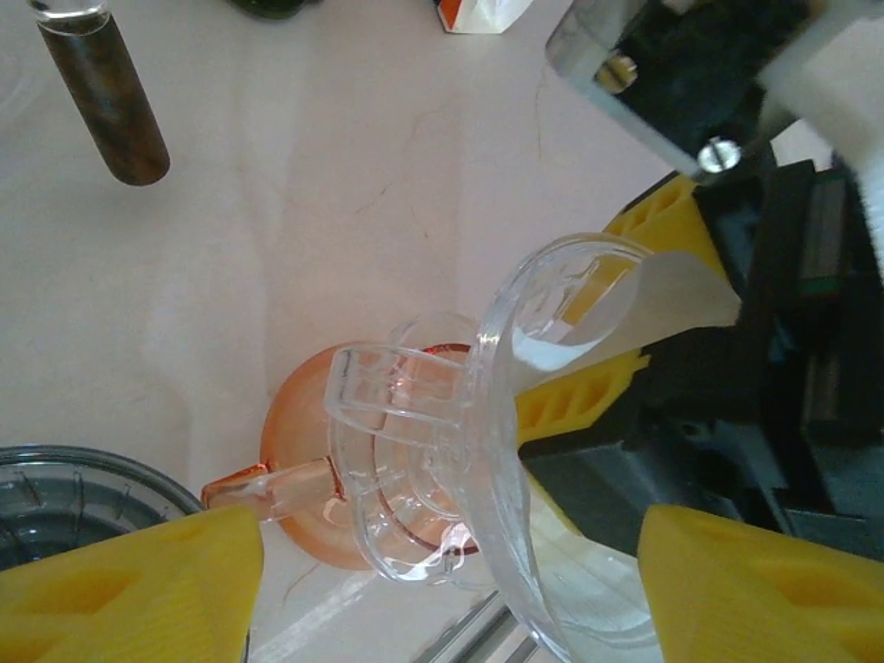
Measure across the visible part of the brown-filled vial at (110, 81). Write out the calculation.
True size ≈ 2.2 cm
Opposite edges: (73, 100), (136, 69)
Apparent size = √((136 − 73)² + (100 − 69)²) = 70 px
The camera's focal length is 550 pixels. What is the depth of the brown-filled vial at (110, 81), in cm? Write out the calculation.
Depth = focal length × true size / apparent size = 550 × 2.2 / 70 = 17.3 cm
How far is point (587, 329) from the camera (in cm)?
13.8
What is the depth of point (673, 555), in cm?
8.2
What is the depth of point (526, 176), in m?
0.379
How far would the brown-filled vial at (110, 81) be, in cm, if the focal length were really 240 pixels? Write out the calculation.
Depth = focal length × true size / apparent size = 240 × 2.2 / 70 = 7.5 cm
